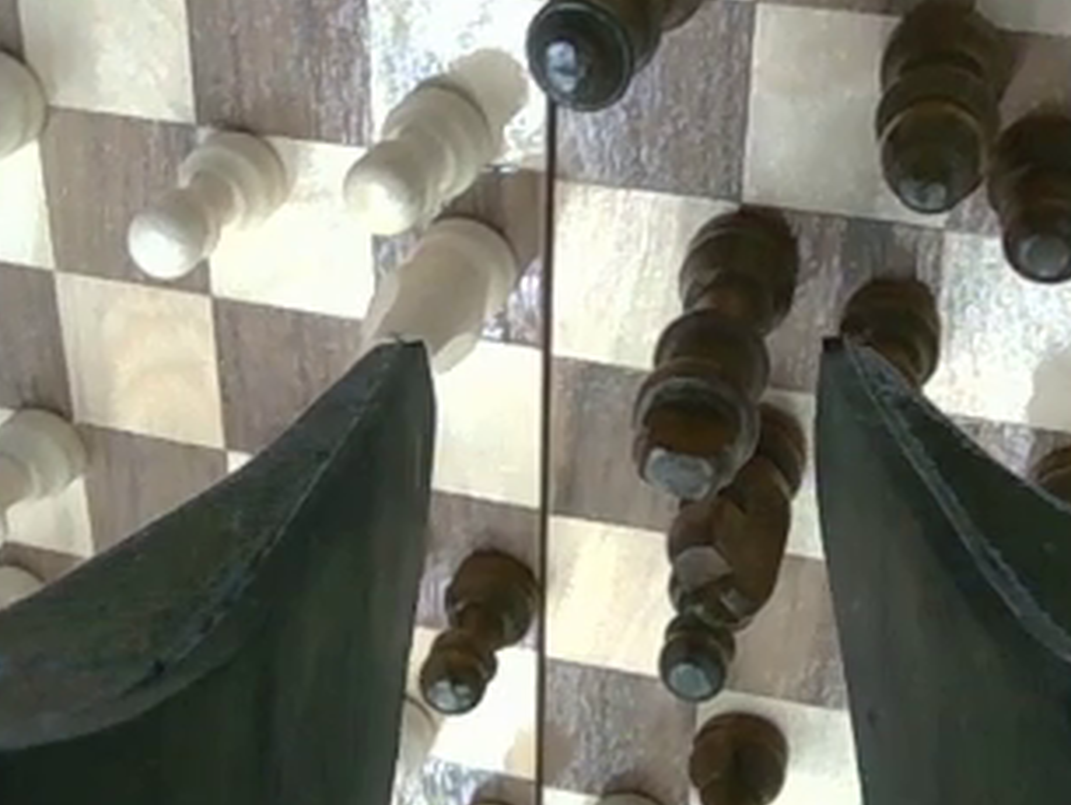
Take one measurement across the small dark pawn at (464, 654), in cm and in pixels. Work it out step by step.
True span ≈ 2.8 cm
Endpoints: (438, 708), (513, 557)
Span in pixels = √((513 - 438)² + (708 - 557)²) = 169 px
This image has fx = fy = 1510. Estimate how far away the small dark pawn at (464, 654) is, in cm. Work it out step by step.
Depth = focal length × true span / span in pixels = 1510 × 2.8 / 169 = 25.0 cm
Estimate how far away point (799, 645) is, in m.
0.25
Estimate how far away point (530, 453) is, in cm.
25.0
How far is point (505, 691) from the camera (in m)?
0.27
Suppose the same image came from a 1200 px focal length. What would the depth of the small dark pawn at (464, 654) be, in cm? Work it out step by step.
Depth = focal length × true span / span in pixels = 1200 × 2.8 / 169 = 19.9 cm
